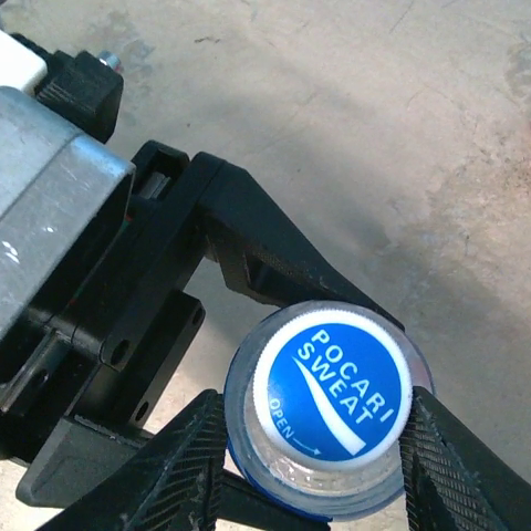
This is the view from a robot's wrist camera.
Input: Where's the blue cap relative to you, gripper frame, all three ways, in millimetres? No need to be exact. Write numbers in words.
Output: right by four millimetres, up by seventeen millimetres, back by twelve millimetres
